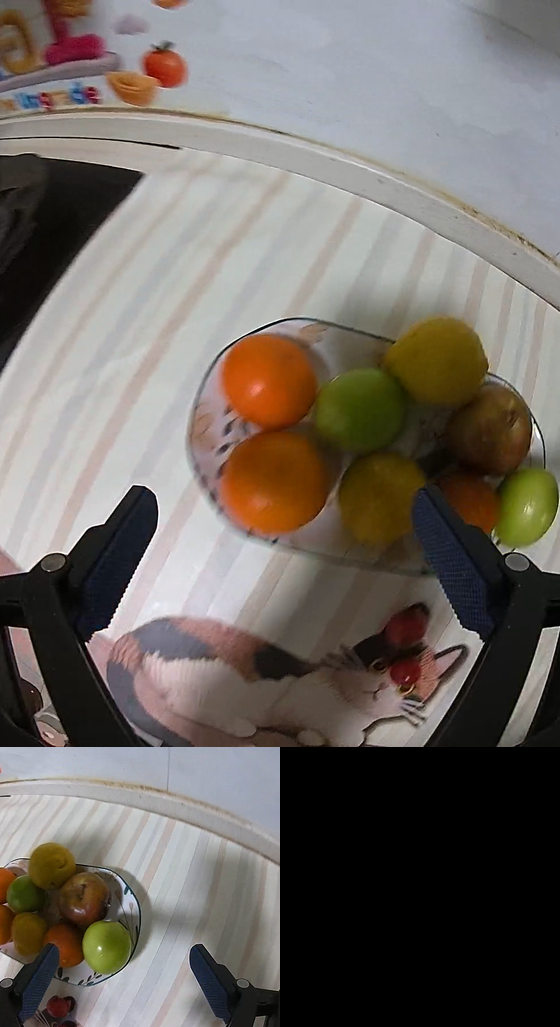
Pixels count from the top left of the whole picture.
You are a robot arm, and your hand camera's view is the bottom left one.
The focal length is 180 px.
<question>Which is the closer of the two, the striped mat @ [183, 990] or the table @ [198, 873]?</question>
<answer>the striped mat</answer>
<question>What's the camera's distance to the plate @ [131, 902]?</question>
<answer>roughly 223 mm</answer>
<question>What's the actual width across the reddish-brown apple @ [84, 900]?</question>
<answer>roughly 59 mm</answer>
